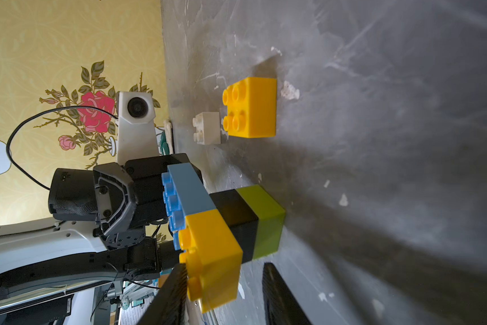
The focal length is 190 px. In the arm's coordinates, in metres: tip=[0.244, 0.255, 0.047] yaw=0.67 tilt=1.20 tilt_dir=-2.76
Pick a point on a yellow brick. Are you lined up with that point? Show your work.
Yellow brick: pixel (214, 251)
Spot straight below the gripper: (293, 252)
Error right in the picture ≈ 0.007 m, after correcting for the viewing angle (in raw pixels, the point is left of the landing spot)
Error up in the picture ≈ 0.017 m
Picture right, in the arm's axes = (cos(yaw), sin(yaw)) = (cos(0.67), sin(0.67)) = (0.784, 0.621)
Picture up, in the arm's axes = (-sin(yaw), cos(yaw)) = (-0.621, 0.784)
Move = error right · picture right + error up · picture up = 0.007 · (0.784, 0.621) + 0.017 · (-0.621, 0.784) = (-0.005, 0.018) m
Target = tip + move = (0.244, 0.255) + (-0.005, 0.018) = (0.239, 0.273) m
Distance to move = √((-0.005)² + 0.018²) = 0.019 m
Lined up (within 0.02 m)? 0.019 < 0.02, so yes
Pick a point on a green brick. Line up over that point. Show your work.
Green brick: pixel (266, 222)
Spot straight below the gripper: (293, 252)
Error right in the picture ≈ -0.009 m
Error up in the picture ≈ 0.016 m
Picture right, in the arm's axes = (cos(yaw), sin(yaw)) = (cos(0.67), sin(0.67)) = (0.784, 0.621)
Picture up, in the arm's axes = (-sin(yaw), cos(yaw)) = (-0.621, 0.784)
Move = error right · picture right + error up · picture up = -0.009 · (0.784, 0.621) + 0.016 · (-0.621, 0.784) = (-0.017, 0.007) m
Target = tip + move = (0.244, 0.255) + (-0.017, 0.007) = (0.227, 0.262) m
Distance to move = √((-0.017)² + 0.007²) = 0.018 m
Lined up already (within 0.02 m)? 0.018 < 0.02, so yes
